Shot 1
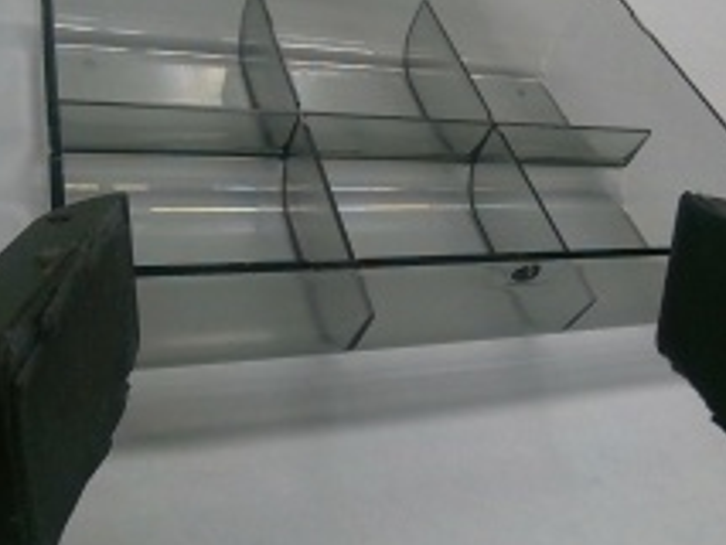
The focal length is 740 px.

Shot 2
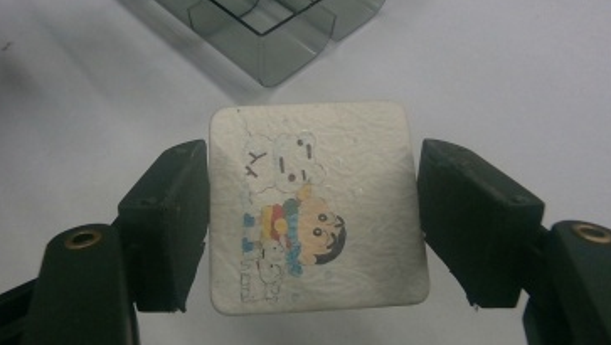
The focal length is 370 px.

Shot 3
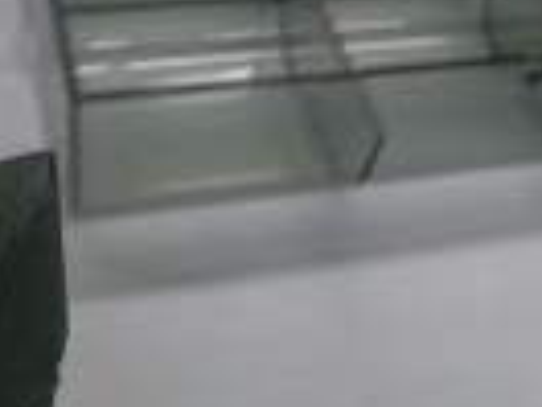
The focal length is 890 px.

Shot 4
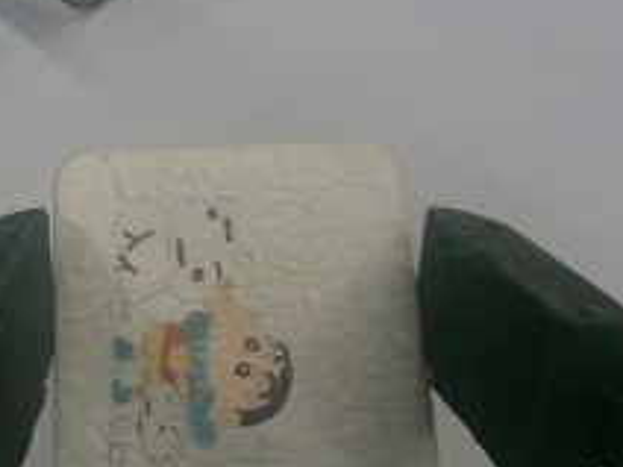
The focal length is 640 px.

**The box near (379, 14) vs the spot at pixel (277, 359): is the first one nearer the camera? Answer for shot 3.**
No

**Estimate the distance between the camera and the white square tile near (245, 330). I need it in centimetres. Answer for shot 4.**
8.8

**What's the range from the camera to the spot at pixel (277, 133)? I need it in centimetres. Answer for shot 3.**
17.3

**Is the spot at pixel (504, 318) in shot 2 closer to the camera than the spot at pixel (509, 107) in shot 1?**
Yes

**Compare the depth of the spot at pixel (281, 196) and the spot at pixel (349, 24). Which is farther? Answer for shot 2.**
spot at pixel (349, 24)

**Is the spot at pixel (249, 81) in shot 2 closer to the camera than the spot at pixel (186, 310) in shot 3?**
No

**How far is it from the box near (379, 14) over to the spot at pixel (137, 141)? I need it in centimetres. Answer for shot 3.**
10.1

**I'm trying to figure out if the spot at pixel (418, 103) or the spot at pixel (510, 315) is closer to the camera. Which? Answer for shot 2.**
spot at pixel (510, 315)

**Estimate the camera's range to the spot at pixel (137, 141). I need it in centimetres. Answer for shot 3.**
16.4

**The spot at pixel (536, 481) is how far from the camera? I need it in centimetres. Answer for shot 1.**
17.4

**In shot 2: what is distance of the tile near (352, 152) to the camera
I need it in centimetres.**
9.2

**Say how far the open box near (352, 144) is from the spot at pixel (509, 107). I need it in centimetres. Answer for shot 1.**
8.4

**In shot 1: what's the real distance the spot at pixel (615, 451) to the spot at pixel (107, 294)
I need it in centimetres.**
14.4

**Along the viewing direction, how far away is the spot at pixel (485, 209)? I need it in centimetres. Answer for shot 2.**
7.3

